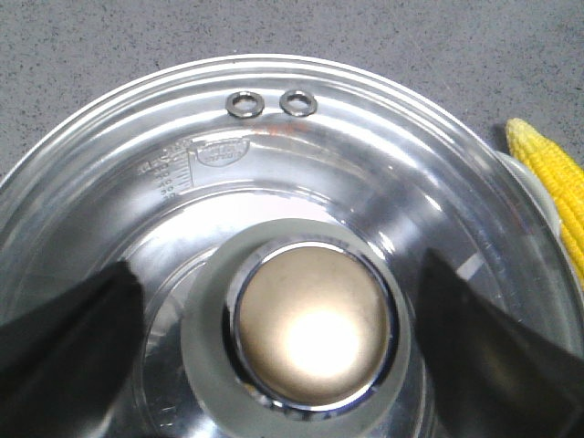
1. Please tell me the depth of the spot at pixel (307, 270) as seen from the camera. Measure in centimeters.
It's roughly 11.8 centimeters from the lens.
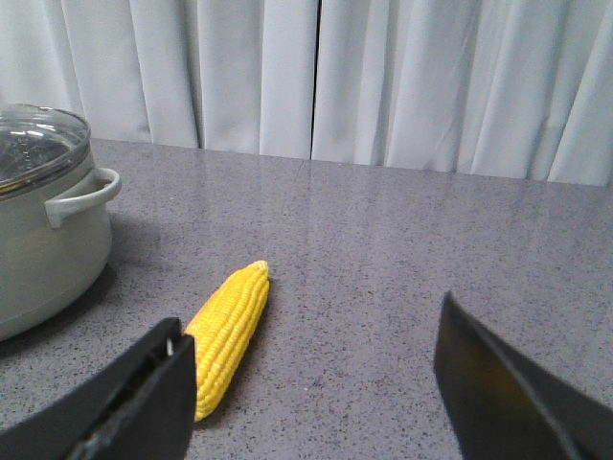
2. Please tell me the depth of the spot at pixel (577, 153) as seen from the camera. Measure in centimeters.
It's roughly 73.4 centimeters from the lens.
